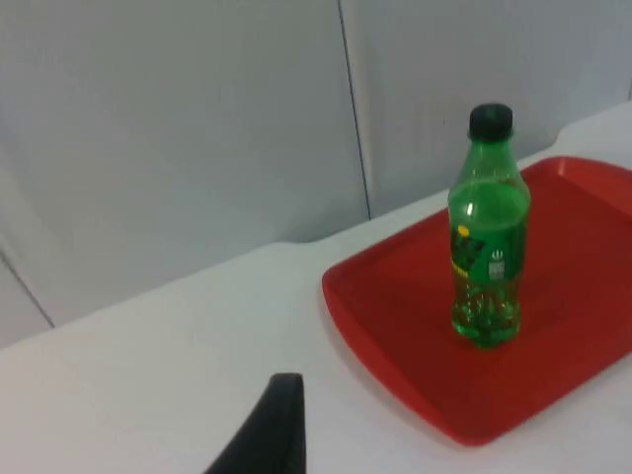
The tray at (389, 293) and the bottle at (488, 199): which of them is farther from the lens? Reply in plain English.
Seen from the camera, of the tray at (389, 293) and the bottle at (488, 199) the further one is the tray.

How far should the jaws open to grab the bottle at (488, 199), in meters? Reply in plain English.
Edge to edge, the bottle at (488, 199) spans 0.056 m.

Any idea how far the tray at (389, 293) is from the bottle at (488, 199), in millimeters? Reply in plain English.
The distance from the tray at (389, 293) to the bottle at (488, 199) is 206 mm.

